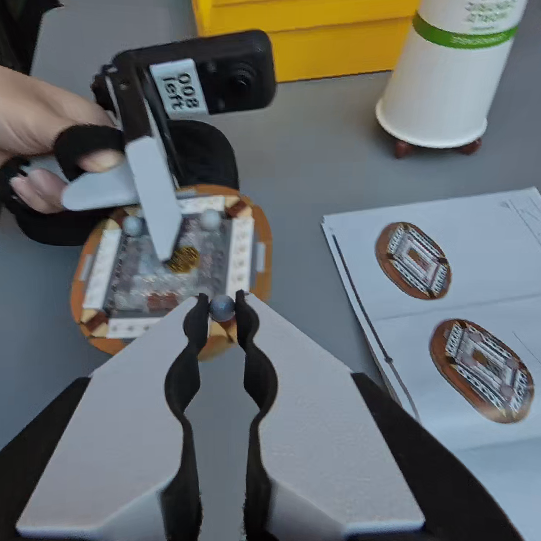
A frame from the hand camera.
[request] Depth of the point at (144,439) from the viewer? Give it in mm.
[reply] 72 mm.
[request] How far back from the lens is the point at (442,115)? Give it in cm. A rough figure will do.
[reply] 36 cm.
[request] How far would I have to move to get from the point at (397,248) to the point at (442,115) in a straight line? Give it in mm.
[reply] 115 mm.
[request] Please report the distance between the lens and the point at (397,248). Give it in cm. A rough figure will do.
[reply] 33 cm.
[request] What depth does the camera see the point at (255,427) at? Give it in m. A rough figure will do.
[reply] 0.08 m.
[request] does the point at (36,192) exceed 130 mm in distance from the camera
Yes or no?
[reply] Yes.
